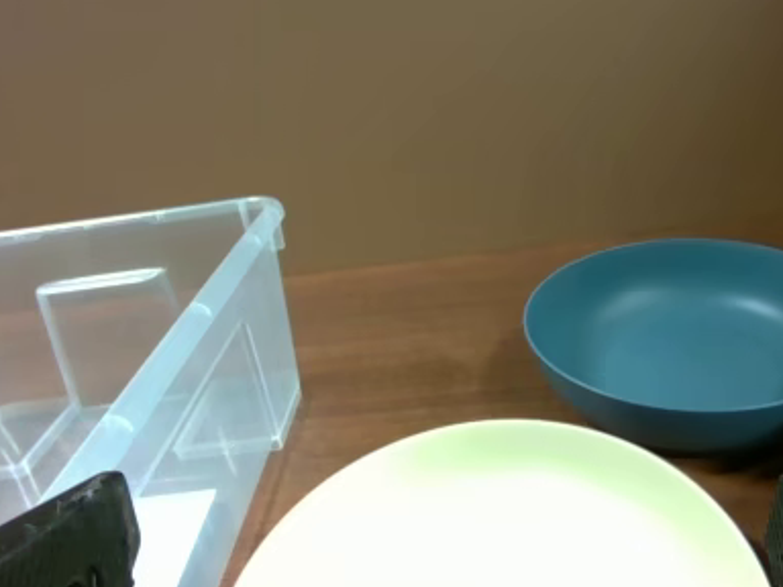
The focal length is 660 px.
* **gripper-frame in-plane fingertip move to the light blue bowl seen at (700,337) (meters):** 0.154 to the right / 0.158 down
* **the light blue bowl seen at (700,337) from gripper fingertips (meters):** 0.384
